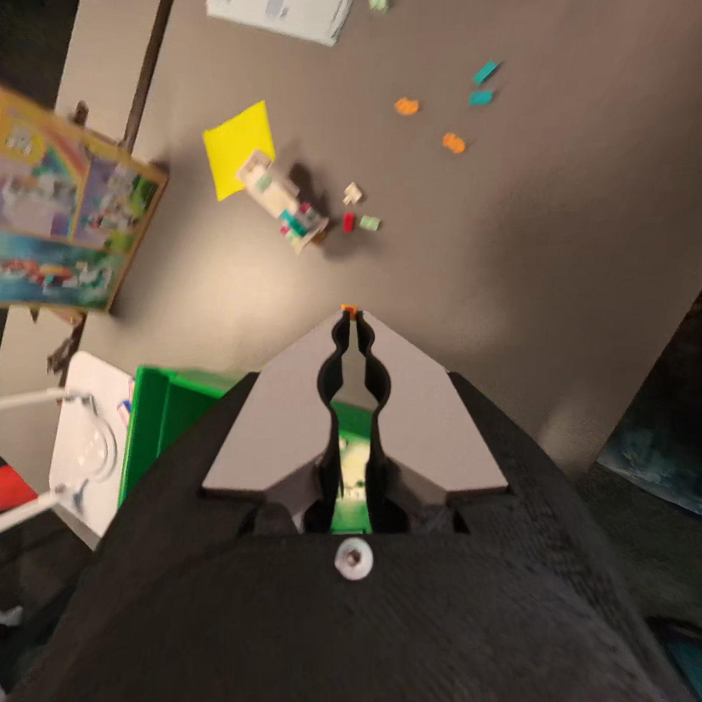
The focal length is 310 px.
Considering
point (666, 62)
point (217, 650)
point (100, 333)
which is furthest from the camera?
point (100, 333)

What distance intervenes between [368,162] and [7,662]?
165.0 cm

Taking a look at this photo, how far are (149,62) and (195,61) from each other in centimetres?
7.5

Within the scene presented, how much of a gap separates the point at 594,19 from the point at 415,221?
7.17 inches

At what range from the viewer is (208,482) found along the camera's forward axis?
6.6 centimetres

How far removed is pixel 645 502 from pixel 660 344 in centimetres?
82.1

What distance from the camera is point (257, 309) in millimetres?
335

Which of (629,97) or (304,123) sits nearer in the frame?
(629,97)

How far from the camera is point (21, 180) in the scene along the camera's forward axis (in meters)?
0.28

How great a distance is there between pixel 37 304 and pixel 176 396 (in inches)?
8.58

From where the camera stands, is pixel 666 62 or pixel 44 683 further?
pixel 666 62

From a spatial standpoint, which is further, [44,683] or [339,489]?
[339,489]

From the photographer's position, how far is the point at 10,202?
28.3cm

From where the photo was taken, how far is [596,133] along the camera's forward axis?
8.73 inches

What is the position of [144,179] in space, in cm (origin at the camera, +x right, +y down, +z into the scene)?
(-23.1, -19.2, 35.1)

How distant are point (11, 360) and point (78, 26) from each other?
1.602 feet

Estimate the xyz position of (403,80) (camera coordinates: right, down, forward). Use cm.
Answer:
(4.7, -23.8, 27.0)

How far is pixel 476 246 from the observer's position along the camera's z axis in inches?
10.03

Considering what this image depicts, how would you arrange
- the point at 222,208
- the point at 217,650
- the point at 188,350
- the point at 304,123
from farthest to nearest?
the point at 188,350
the point at 222,208
the point at 304,123
the point at 217,650

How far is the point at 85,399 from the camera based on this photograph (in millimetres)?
434

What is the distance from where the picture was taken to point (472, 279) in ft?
0.84

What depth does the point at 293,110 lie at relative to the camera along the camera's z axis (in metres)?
0.31

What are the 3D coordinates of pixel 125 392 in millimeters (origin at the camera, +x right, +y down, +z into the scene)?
(-288, 53, 407)
